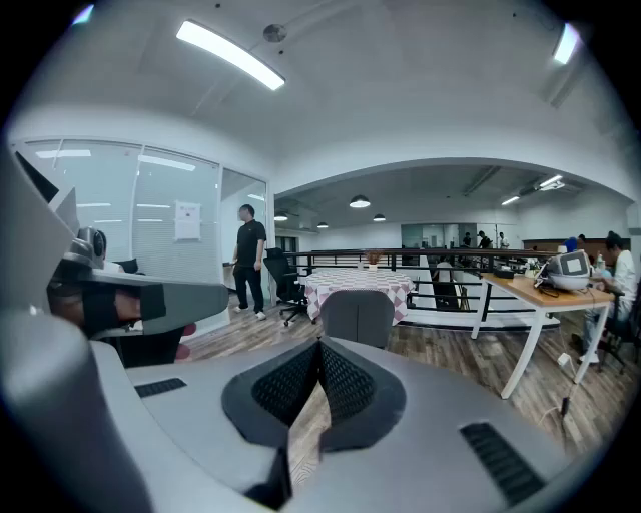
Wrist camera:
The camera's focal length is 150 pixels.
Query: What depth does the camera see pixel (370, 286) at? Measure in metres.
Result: Approximately 1.073 metres.
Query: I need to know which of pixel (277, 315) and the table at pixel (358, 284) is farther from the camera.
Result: Pixel (277, 315).
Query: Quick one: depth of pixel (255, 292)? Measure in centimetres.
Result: Approximately 227.5 centimetres.
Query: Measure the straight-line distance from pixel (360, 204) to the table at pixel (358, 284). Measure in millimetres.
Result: Approximately 3058 millimetres.
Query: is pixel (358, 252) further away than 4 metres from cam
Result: No.
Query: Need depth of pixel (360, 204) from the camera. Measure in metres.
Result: Approximately 3.645 metres.
